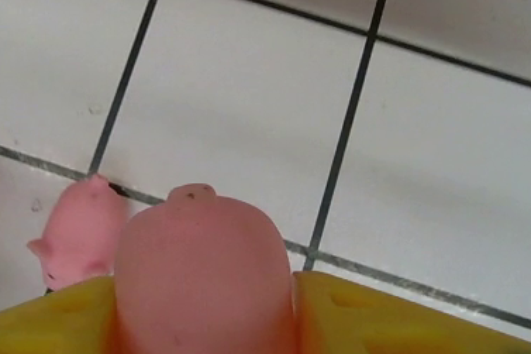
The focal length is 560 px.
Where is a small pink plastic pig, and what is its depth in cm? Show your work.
Location: (199, 277)
Opposite edges: (119, 320), (292, 303)
Size in the image = sqrt((292 - 119)^2 + (320 - 303)^2) = 174 px
Real size: about 2.6 cm
Depth = focal length * real size / size in the image = 560 * 2.6 / 174 = 8.4 cm
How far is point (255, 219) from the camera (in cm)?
9.0
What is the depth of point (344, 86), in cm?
24.8
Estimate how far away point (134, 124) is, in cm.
24.6
